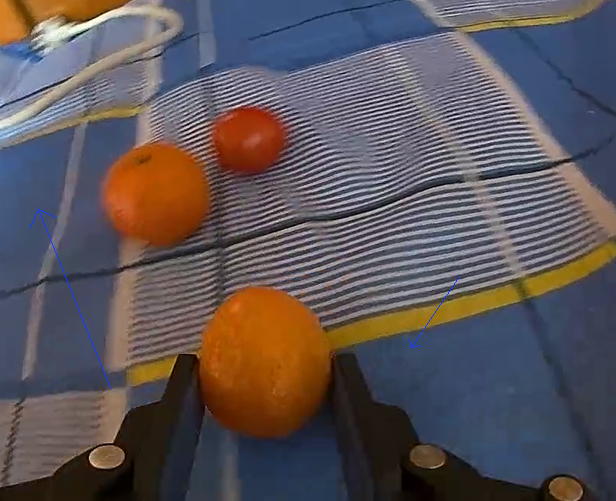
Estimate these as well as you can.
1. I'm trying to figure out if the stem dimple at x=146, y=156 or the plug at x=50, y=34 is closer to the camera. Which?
Closer: the stem dimple
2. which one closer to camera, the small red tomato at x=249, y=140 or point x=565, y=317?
Going with point x=565, y=317.
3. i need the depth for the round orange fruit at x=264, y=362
The round orange fruit at x=264, y=362 sits about 10.6 cm away.
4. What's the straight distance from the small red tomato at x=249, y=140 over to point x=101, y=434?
Approximately 11.8 cm.
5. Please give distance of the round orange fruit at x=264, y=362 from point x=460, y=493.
That's roughly 5.4 cm.
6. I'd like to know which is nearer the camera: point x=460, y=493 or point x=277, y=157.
Looks like point x=460, y=493.
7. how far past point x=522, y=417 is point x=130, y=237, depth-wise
By about 6.7 cm.
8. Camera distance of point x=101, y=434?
It's about 12.8 cm away.
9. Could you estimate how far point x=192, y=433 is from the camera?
That's 9.7 cm.
